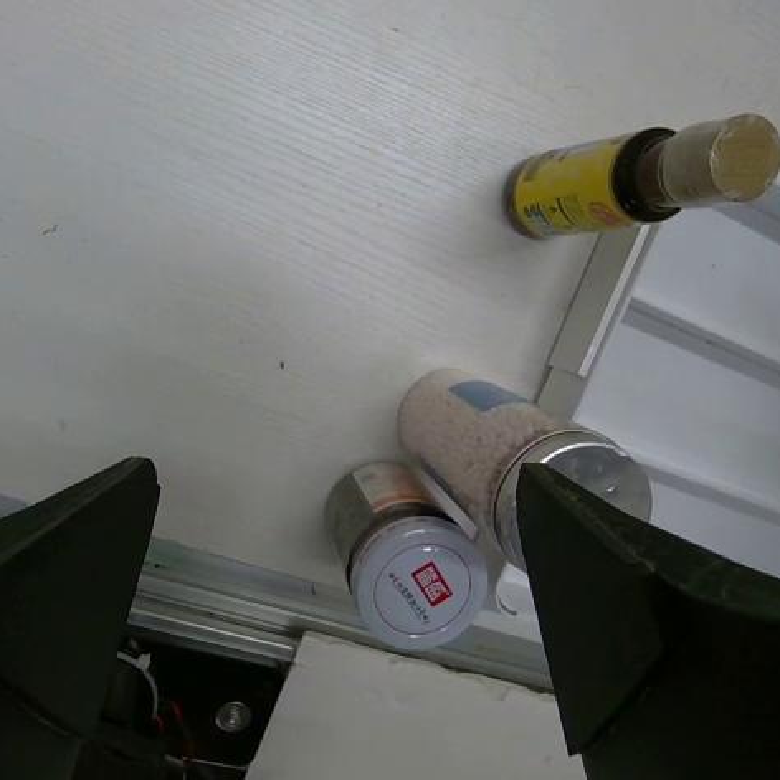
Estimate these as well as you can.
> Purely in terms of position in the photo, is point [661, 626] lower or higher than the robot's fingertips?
Lower.
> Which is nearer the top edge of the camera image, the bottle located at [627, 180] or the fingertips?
The bottle located at [627, 180].
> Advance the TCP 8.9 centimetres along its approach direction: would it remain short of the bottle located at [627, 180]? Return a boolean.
True
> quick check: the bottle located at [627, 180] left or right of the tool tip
Right.
